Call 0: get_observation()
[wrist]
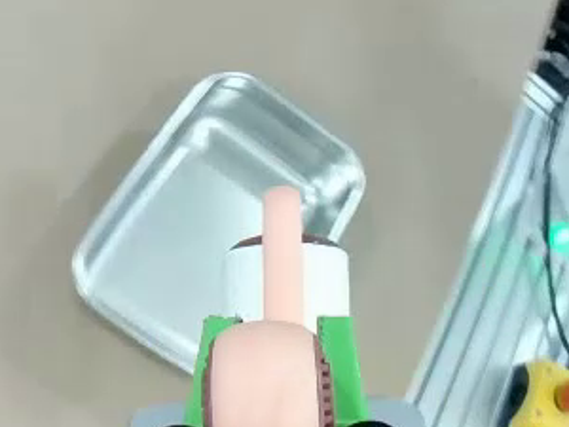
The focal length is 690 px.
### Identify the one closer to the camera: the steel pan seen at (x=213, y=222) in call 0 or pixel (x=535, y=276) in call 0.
steel pan seen at (x=213, y=222) in call 0

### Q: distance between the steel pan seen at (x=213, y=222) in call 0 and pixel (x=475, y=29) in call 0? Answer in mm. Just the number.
342

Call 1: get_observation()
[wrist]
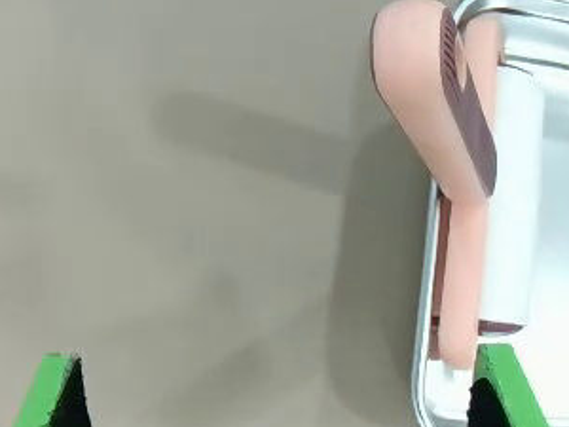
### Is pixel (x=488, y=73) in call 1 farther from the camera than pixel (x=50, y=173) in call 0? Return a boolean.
false

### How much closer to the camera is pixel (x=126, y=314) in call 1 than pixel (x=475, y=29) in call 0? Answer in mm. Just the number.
349

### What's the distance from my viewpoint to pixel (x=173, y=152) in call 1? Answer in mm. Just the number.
298

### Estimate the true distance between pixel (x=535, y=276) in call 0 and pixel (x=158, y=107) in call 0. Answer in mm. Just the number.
500

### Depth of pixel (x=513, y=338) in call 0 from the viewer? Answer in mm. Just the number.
724

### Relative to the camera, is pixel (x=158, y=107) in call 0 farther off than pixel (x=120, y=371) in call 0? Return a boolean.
true

